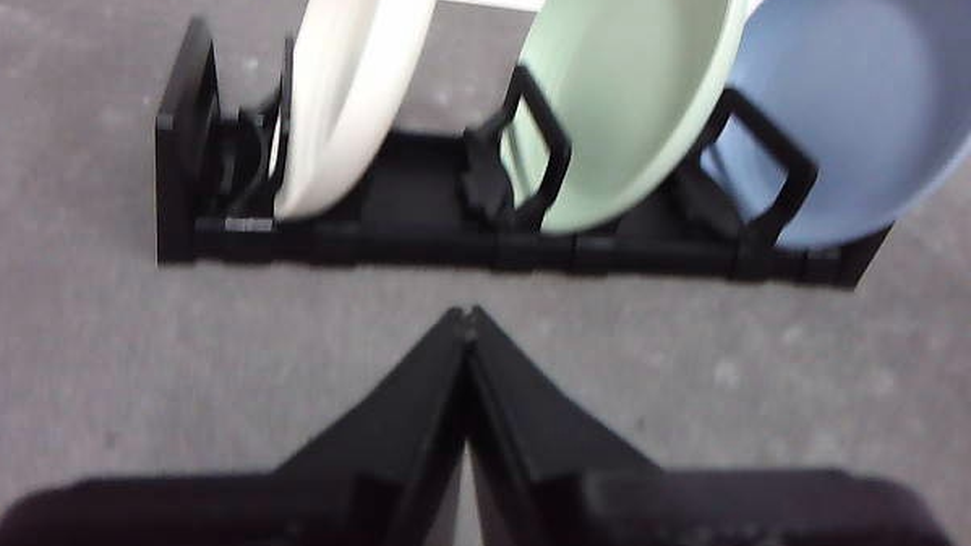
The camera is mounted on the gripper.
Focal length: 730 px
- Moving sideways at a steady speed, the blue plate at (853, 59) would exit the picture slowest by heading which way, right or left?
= left
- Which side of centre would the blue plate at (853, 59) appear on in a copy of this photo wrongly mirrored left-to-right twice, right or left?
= right
